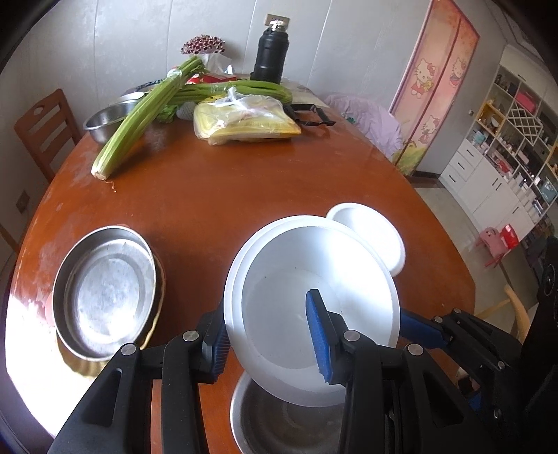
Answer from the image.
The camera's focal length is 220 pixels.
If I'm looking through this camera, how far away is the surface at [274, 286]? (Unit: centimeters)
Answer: ~14.5 centimeters
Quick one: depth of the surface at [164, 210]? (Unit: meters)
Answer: ~0.271 meters
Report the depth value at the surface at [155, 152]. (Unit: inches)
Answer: ~13.8 inches
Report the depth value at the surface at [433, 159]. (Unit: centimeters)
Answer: ~200.5 centimeters
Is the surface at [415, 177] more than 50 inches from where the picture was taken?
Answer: Yes
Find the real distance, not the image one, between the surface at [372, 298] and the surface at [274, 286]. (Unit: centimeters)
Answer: ~6.8 centimeters
